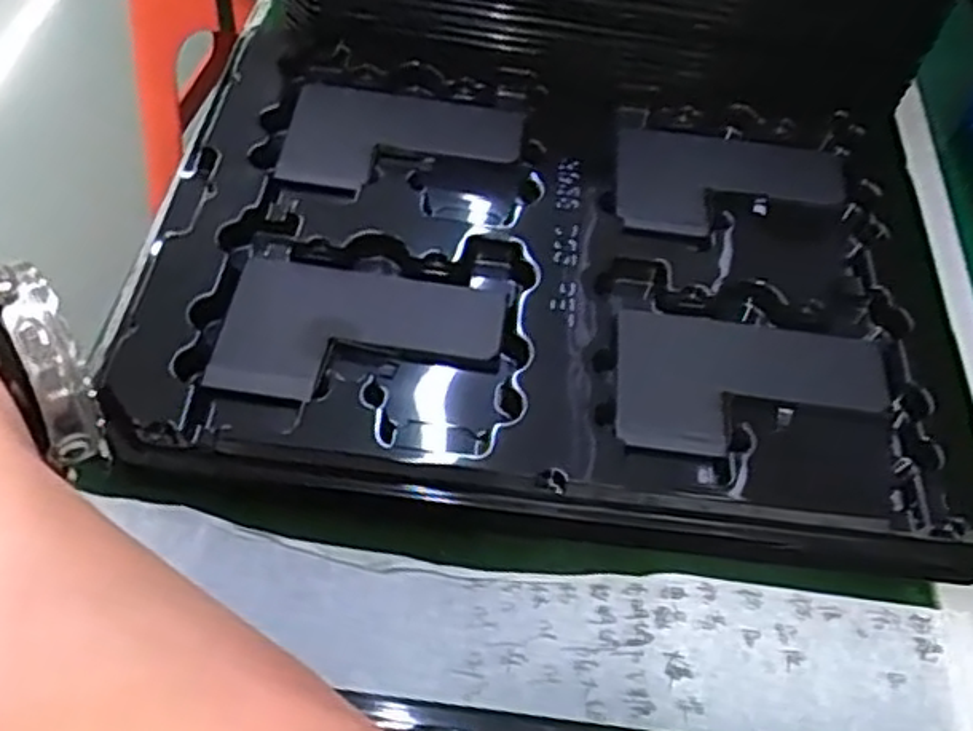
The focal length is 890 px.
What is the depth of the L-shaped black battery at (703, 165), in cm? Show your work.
Endpoints: (616, 176), (844, 200)
Physical size ≈ 9.5 cm
Size in pixels = sqrt((844 - 616)^2 + (200 - 176)^2) = 229 px
Depth = focal length * physical size / size in pixels = 890 * 9.5 / 229 = 36.9 cm
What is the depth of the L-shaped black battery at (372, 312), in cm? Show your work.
Endpoints: (224, 318), (497, 355)
Physical size ≈ 9.6 cm
Size in pixels = sqrt((497 - 224)^2 + (355 - 318)^2) = 275 px
Depth = focal length * physical size / size in pixels = 890 * 9.6 / 275 = 31.1 cm
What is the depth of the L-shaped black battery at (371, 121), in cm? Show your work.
Endpoints: (288, 127), (516, 159)
Physical size ≈ 9.6 cm
Size in pixels = sqrt((516 - 288)^2 + (159 - 127)^2) = 230 px
Depth = focal length * physical size / size in pixels = 890 * 9.6 / 230 = 37.1 cm
